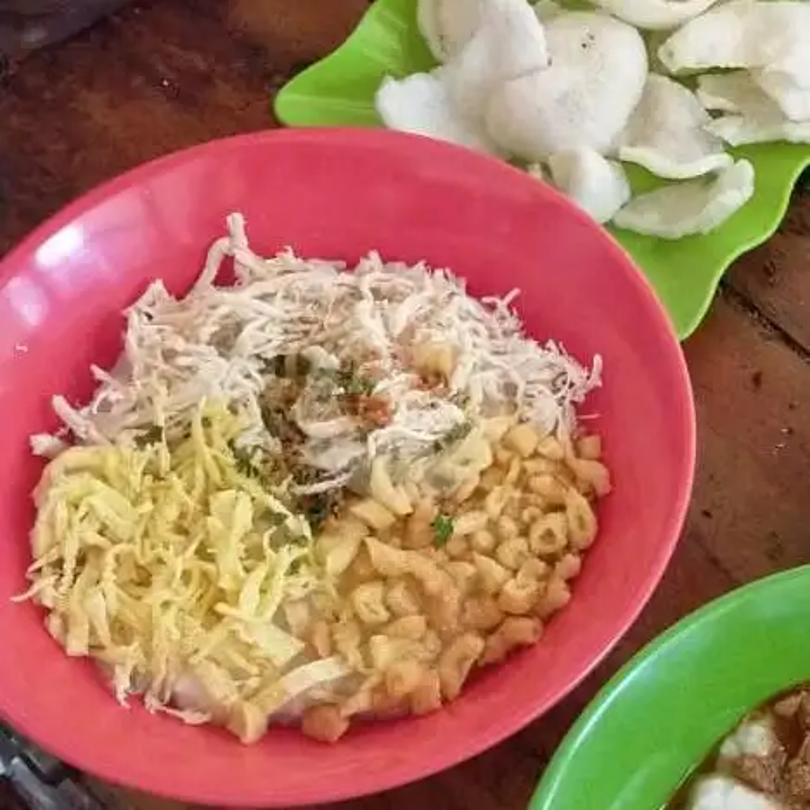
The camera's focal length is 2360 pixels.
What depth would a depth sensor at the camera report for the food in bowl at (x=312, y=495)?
61.7 centimetres
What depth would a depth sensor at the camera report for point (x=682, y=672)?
57.5 centimetres
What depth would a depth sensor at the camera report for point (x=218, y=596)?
60.3 centimetres
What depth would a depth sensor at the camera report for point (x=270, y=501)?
61.2 centimetres
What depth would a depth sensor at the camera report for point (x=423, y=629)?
59.2 centimetres
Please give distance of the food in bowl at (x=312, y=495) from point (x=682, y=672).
10.9 centimetres
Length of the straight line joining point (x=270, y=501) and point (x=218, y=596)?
2.9 centimetres
